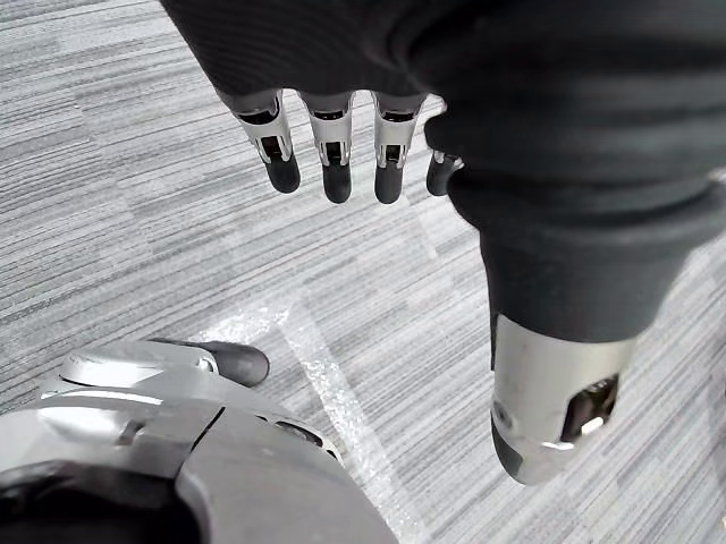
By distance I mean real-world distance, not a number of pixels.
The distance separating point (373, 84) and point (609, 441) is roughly 32.5 in.
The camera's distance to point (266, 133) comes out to 5.4 in.
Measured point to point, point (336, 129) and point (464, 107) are 4.2 in apart.
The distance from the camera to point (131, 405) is 4.8 in.
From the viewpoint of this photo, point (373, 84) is 3.3 in away.
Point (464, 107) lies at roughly 2.1 in from the camera.
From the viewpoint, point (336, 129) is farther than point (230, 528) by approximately 2.5 in.
